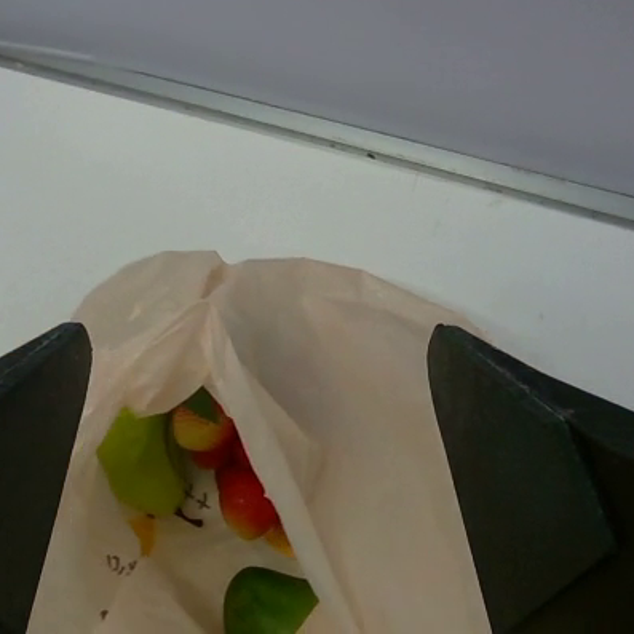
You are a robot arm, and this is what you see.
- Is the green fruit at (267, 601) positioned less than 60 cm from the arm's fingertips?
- yep
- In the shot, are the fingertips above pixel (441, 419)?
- yep
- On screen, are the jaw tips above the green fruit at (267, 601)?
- yep
